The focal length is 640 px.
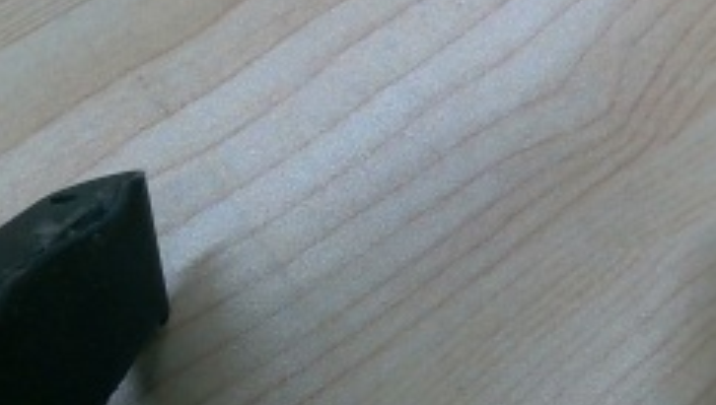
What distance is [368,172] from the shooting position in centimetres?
10.4

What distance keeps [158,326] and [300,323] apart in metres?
0.02

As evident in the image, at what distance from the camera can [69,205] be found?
0.259 feet

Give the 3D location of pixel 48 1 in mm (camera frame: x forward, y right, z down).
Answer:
(123, -55, -36)

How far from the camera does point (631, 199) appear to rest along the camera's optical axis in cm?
9.8

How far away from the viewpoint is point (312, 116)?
0.11 metres

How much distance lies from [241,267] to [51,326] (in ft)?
0.11

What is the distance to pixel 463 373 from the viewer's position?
0.295 feet

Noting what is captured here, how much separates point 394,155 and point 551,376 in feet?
0.14

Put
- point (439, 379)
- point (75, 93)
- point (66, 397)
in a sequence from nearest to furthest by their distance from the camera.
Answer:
point (66, 397)
point (439, 379)
point (75, 93)

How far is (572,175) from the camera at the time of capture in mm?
100

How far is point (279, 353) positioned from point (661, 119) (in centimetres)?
7.2

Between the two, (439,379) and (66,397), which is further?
(439,379)

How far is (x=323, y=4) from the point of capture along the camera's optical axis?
118 mm

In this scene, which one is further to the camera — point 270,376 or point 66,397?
point 270,376

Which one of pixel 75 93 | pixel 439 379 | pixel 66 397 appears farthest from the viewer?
pixel 75 93

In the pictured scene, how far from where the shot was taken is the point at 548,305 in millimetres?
92

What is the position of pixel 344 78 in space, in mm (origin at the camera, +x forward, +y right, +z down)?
(111, -2, -21)

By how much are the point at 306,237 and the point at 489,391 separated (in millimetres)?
36

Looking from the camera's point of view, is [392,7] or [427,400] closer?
[427,400]

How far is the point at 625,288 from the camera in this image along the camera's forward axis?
0.303 feet

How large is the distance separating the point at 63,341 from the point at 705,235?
0.289 ft

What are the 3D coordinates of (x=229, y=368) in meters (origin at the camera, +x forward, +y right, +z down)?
(0.094, -0.018, 0.024)
